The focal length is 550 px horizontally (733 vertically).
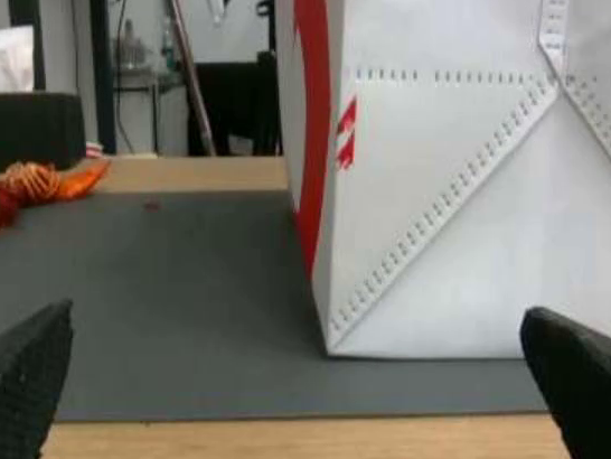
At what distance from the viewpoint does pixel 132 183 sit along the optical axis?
2.079ft

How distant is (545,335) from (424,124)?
5.05 inches

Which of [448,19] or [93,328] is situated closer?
[448,19]

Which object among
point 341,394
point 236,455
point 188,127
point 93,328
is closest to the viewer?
point 236,455

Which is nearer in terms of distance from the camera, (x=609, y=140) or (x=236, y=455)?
(x=236, y=455)

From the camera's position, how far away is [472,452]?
0.197 metres

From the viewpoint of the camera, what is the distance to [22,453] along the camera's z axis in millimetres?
89

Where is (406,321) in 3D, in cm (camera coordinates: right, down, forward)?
(4.5, 3.2, 24.8)

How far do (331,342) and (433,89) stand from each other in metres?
0.092

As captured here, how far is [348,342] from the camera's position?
0.813 ft

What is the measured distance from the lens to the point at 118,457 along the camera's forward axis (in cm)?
19.0

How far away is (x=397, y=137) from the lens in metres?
0.235

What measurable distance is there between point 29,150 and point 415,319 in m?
0.628

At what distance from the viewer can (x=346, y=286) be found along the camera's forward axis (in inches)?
9.57

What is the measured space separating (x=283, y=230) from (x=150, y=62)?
1671mm

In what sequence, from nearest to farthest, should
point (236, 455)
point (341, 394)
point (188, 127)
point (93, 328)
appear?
point (236, 455), point (341, 394), point (93, 328), point (188, 127)

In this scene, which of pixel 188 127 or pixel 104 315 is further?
pixel 188 127

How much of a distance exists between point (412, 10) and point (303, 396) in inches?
4.90

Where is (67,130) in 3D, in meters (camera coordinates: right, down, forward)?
(-0.325, -0.102, 0.724)

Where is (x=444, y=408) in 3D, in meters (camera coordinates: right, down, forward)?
(0.055, 0.054, 0.221)

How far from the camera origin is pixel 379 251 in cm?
24.2

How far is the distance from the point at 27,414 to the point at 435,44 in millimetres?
191

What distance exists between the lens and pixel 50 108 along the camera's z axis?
0.700 metres
